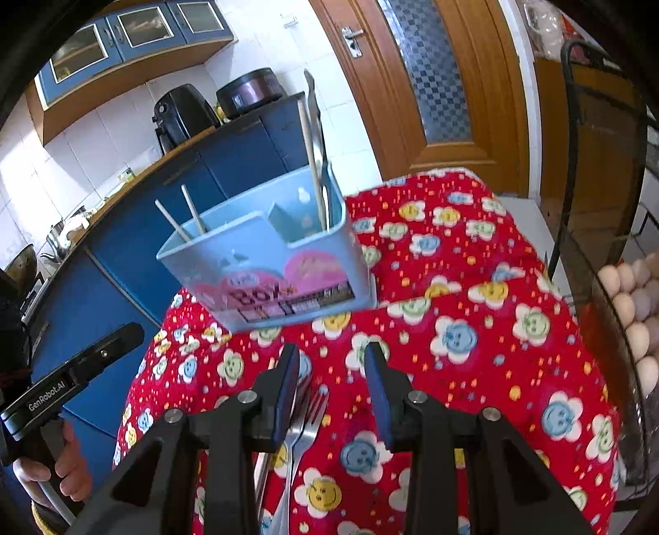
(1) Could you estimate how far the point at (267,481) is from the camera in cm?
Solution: I'd say 15.9 centimeters.
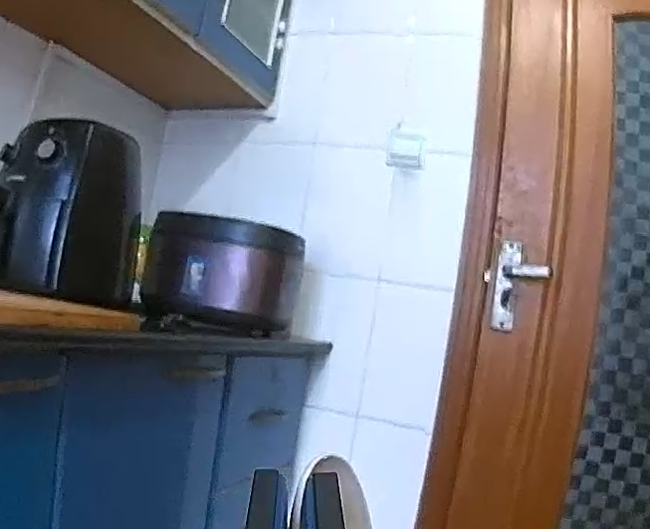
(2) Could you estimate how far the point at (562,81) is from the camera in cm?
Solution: I'd say 124.4 centimeters.
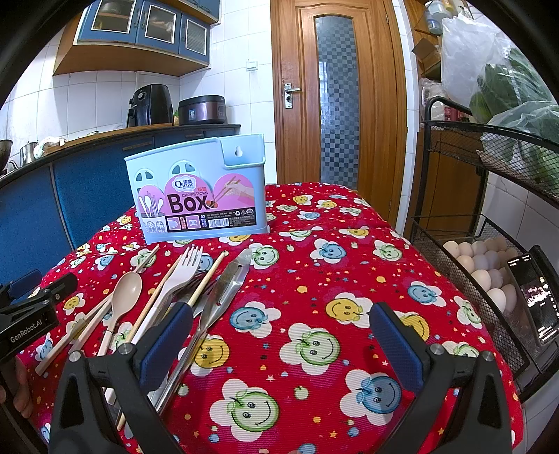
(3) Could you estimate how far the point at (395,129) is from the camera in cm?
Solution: I'd say 108.2 centimeters.
